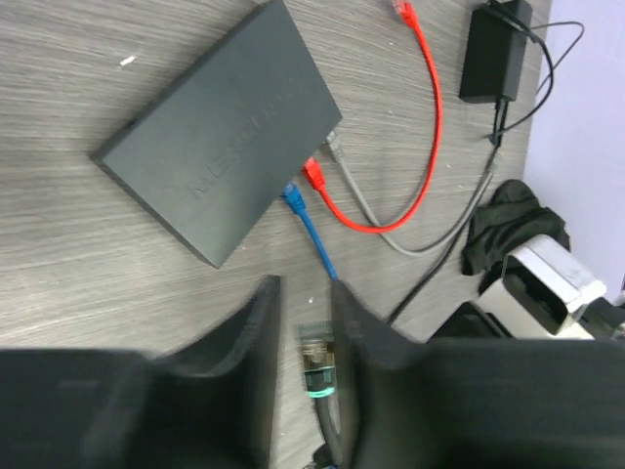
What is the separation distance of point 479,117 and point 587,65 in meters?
0.283

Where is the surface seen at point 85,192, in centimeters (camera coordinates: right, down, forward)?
(-13.0, -2.5, 21.7)

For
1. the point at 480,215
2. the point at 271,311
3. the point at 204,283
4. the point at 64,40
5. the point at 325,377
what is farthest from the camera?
the point at 480,215

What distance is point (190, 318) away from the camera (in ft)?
0.913

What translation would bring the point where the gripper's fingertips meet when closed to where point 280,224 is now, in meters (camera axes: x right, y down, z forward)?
(-0.024, -0.028, 0.171)

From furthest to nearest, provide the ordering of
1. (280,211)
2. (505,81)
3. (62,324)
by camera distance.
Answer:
(505,81) > (280,211) > (62,324)

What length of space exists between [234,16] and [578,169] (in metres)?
0.652

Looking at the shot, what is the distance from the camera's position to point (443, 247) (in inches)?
20.66

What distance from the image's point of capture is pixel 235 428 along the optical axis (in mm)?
63

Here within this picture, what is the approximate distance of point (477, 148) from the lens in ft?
1.769

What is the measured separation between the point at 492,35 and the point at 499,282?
35.2 cm

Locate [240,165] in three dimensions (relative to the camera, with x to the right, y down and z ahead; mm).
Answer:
(-48, -47, 254)

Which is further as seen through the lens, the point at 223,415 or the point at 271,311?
the point at 271,311

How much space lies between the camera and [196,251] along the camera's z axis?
0.820 feet

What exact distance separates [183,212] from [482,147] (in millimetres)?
468

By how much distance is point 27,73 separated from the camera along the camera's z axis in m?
0.189

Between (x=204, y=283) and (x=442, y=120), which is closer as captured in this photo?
(x=204, y=283)

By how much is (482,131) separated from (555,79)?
0.841ft

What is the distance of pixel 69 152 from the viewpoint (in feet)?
0.682

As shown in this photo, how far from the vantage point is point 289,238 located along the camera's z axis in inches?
12.96

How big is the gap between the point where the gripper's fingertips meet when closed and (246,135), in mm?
140

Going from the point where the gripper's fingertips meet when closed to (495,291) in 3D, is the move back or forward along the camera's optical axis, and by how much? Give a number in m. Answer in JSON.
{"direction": "forward", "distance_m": 0.077}

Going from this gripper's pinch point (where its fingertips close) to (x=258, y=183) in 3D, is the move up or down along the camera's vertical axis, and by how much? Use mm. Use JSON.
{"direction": "up", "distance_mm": 55}

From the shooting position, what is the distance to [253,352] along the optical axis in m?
0.080

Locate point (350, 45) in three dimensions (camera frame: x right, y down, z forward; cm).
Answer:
(3.2, -16.8, 33.5)

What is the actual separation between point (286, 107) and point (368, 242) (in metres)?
0.184

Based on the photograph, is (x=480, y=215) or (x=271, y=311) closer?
(x=271, y=311)
